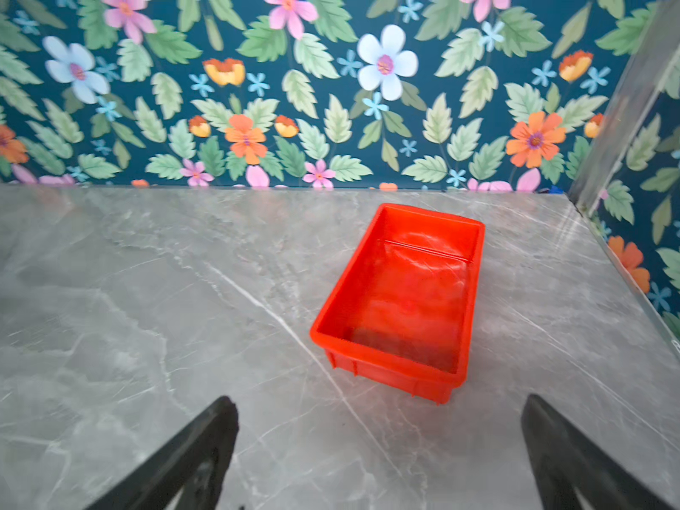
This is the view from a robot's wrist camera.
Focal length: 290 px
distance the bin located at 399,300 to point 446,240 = 9.7 centimeters
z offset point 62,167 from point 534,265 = 30.7 centimeters
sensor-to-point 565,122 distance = 39.9 centimeters
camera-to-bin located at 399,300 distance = 32.9 centimeters
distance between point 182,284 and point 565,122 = 59.7 centimeters
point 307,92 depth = 45.7 centimeters
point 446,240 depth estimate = 35.2 centimeters
